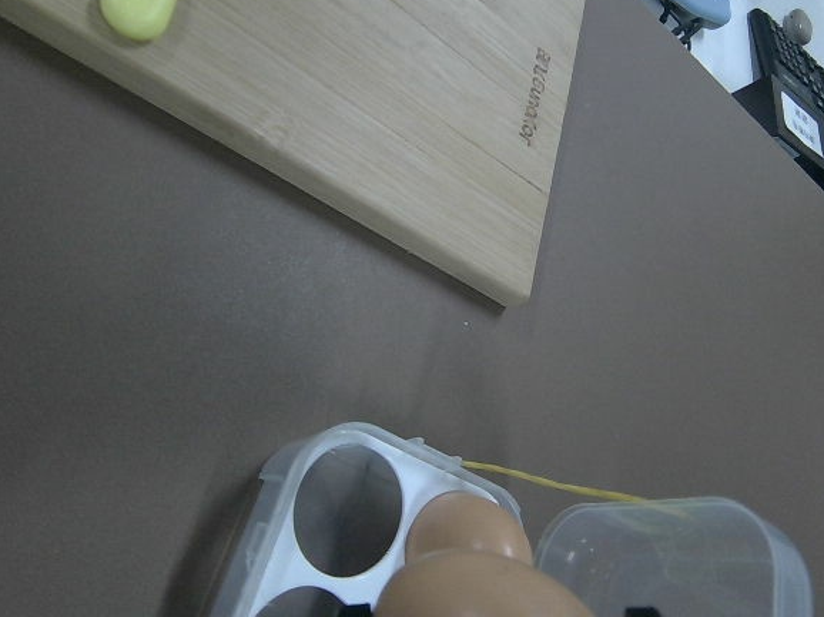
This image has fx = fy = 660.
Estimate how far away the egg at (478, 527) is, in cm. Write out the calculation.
Physical size ≈ 3.8 cm
Edge pixels: (411, 526), (521, 528)
Size in pixels = √((521 − 411)² + (528 − 526)²) = 110 px
Distance = focal length × physical size ÷ size in pixels = 660 × 3.8 ÷ 110 = 22.8 cm
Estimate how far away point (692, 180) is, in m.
0.482
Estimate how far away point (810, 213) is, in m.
0.594
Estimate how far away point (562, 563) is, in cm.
25.0
